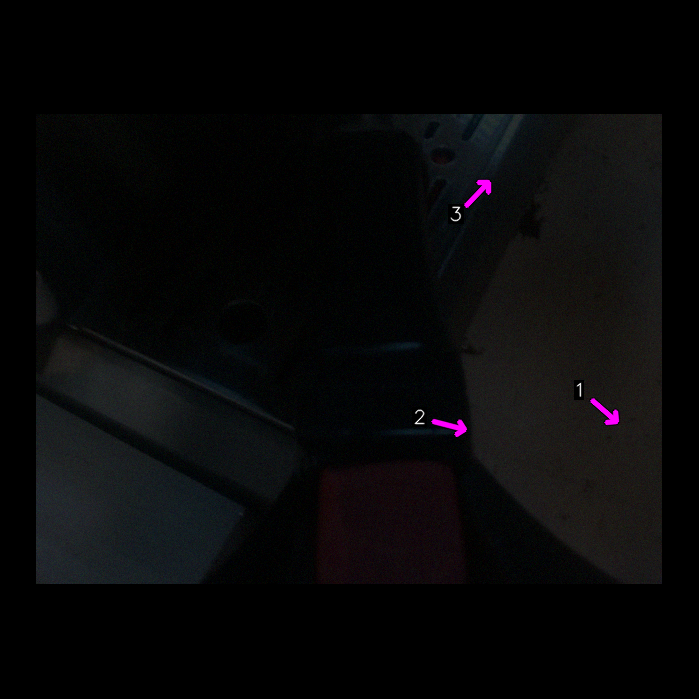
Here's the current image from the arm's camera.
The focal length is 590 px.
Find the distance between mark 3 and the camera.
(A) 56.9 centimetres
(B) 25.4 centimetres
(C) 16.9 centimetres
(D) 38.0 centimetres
(B) 25.4 centimetres

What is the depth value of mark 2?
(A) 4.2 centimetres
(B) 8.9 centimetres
(B) 8.9 centimetres

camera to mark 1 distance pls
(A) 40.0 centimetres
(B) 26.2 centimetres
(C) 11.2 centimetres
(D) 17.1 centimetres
(B) 26.2 centimetres

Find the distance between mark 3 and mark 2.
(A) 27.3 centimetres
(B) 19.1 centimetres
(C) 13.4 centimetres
(B) 19.1 centimetres

